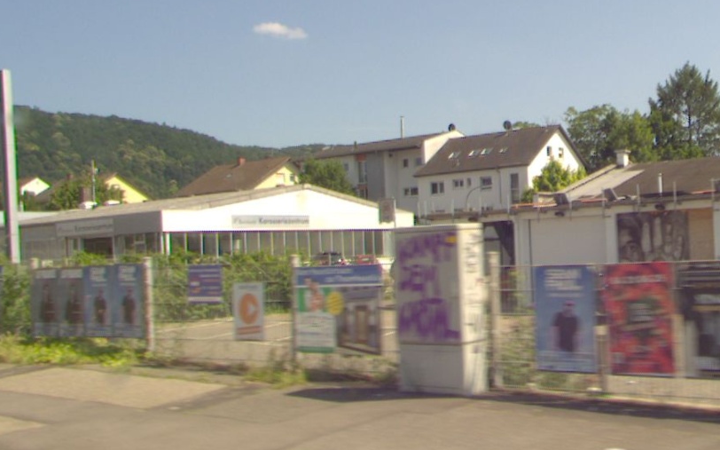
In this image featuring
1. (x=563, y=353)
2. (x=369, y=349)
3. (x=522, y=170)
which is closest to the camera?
(x=563, y=353)

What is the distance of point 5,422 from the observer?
319 inches

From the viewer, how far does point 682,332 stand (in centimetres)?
623

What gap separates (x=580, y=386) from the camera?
24.2ft

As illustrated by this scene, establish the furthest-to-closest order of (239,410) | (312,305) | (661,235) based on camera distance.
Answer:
(661,235)
(312,305)
(239,410)

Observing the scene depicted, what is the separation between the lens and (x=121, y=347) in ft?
37.6

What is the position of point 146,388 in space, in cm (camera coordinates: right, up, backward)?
(-200, -154, -913)

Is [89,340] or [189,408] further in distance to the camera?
[89,340]

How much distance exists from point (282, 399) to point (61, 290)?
548 centimetres

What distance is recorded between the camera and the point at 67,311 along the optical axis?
12266mm

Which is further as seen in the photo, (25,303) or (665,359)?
(25,303)

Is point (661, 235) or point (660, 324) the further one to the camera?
point (661, 235)

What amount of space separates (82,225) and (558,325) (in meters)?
53.0

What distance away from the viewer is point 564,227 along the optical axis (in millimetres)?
29370

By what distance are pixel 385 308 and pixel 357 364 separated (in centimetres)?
60

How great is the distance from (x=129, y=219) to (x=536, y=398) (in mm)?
48785

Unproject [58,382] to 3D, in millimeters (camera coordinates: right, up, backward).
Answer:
(-3012, -1586, -9885)

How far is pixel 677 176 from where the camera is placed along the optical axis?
126ft

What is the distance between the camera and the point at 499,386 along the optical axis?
7.49 metres

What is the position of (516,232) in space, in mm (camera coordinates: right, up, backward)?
(5497, -275, -30260)

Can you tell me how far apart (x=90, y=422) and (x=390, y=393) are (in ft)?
7.95

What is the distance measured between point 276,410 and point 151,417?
1029mm

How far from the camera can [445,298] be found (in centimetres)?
742
